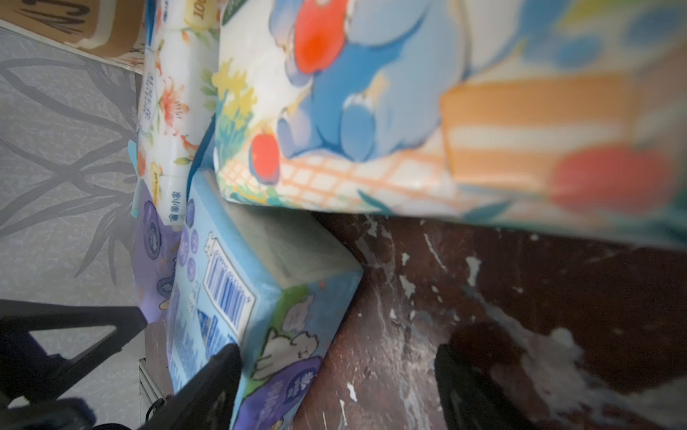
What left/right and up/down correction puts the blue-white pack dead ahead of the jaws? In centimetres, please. left by 2.5 and up by 2.9
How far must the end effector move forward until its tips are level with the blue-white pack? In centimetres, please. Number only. 0.7
